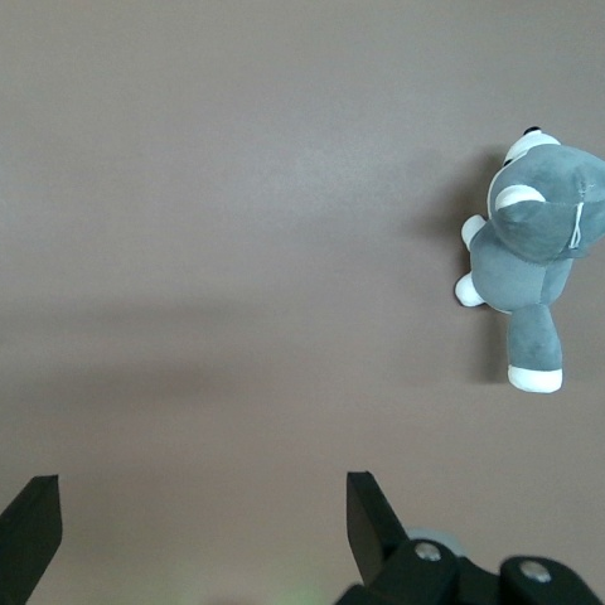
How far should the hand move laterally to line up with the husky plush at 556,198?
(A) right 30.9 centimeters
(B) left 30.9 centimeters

A

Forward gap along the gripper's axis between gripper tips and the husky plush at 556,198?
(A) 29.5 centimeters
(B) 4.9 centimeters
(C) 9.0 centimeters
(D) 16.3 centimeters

A

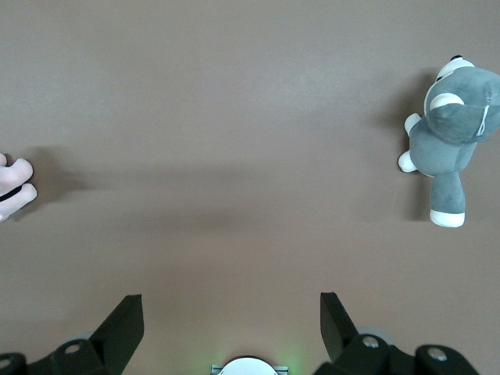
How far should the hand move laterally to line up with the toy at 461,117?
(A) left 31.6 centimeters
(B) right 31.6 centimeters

B

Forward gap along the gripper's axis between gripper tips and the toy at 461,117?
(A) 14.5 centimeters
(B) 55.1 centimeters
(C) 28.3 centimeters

C

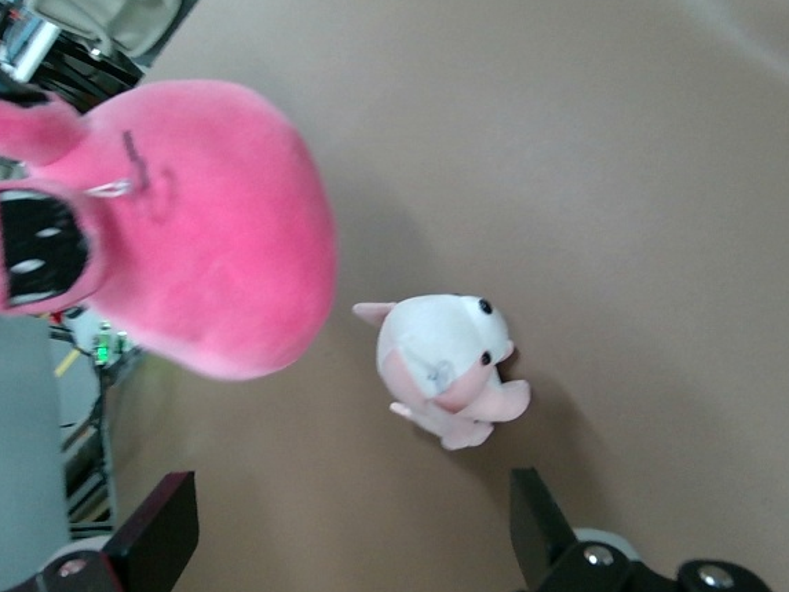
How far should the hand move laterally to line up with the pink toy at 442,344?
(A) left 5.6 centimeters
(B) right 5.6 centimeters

B

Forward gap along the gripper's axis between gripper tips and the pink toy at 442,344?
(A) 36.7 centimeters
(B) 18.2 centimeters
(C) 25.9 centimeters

C

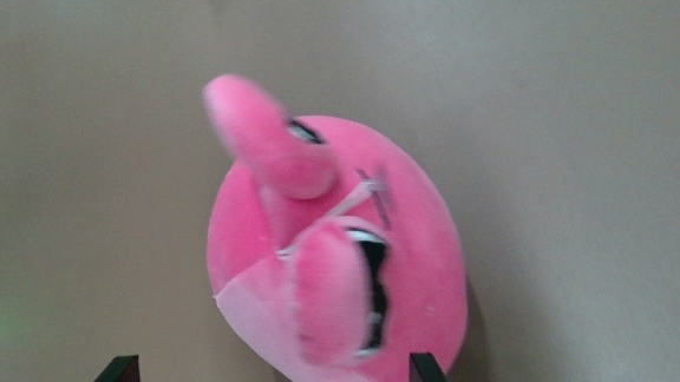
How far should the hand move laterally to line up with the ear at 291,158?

right 0.5 centimeters

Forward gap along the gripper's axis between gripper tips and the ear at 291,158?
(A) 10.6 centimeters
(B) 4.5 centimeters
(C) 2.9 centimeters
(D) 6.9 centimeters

C

